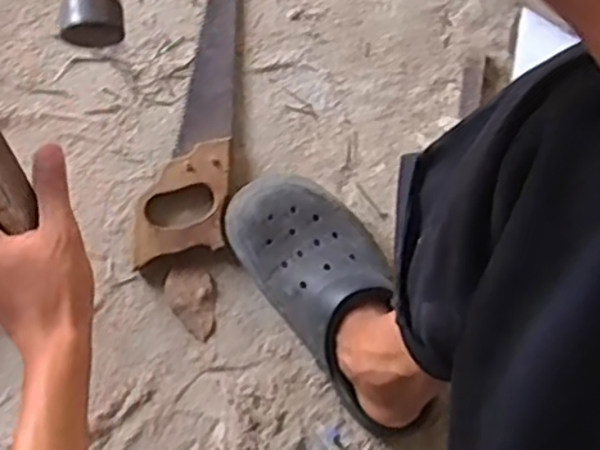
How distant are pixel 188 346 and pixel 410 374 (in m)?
0.247

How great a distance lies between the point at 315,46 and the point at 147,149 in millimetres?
216

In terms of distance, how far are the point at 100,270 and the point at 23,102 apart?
0.199 metres

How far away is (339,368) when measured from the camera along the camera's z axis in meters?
0.707

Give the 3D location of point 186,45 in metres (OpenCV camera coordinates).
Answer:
(-0.124, -0.195, 0.783)

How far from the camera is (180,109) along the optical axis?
0.779 meters

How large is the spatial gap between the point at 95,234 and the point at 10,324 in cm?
31.9

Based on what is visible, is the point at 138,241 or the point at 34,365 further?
the point at 138,241

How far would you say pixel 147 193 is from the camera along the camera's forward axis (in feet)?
2.467

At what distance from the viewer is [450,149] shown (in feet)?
1.777

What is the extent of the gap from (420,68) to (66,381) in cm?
53.5

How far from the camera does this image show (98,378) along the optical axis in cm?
75.6

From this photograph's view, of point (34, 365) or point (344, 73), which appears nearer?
point (34, 365)

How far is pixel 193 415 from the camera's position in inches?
30.18

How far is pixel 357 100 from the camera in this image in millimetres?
804

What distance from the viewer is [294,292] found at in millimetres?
719

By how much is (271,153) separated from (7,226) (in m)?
0.374

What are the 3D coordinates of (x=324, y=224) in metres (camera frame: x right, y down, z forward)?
(0.021, -0.003, 0.735)

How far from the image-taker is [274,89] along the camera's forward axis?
0.795m

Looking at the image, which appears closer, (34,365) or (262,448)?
(34,365)

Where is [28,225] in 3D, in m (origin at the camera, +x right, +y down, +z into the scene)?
(-0.172, 0.001, 0.457)
